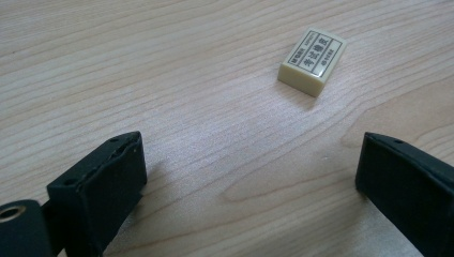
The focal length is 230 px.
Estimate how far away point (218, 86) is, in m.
0.122
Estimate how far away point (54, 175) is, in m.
0.101
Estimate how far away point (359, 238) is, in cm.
8.9
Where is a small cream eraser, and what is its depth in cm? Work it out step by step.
Location: (309, 62)
Opposite edges: (295, 88), (325, 32)
Size in pixels = √((325 − 295)² + (88 − 32)²) = 64 px
Physical size ≈ 3.4 cm
Distance from the camera = focal length × physical size / size in pixels = 230 × 3.4 / 64 = 12.2 cm
